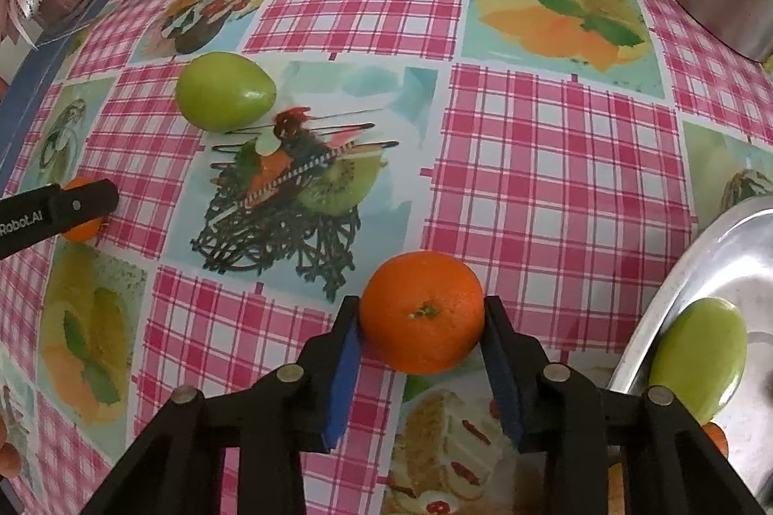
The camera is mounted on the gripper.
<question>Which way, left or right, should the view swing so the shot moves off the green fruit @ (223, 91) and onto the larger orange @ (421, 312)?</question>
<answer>right</answer>
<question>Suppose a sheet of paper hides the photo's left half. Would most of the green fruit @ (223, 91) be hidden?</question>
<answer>yes</answer>
